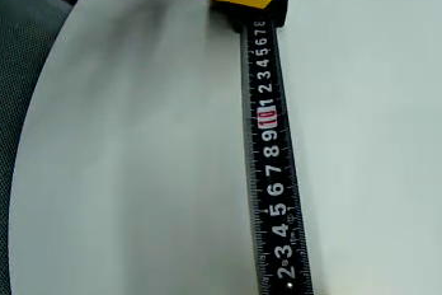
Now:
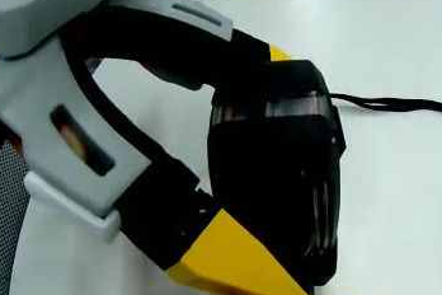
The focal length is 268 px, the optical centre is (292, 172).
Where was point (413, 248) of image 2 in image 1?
[345, 12]
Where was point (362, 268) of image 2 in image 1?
[308, 19]
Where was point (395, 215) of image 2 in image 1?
out of view
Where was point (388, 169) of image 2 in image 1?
out of view
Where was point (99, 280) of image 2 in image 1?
[115, 68]
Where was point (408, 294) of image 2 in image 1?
[343, 32]
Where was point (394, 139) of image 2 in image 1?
out of view
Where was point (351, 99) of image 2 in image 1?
out of view
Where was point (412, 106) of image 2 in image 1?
out of view
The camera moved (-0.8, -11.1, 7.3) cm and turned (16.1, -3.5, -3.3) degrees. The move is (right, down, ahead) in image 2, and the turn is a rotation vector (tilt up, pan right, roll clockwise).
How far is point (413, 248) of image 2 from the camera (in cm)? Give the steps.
Match in image 1: (345, 12)
Lens distortion: too large to triangulate
Depth by eye: about 13.2 cm
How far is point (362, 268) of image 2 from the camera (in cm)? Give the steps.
Match in image 1: (308, 19)
Lens distortion: too large to triangulate
Depth by eye: about 12.9 cm
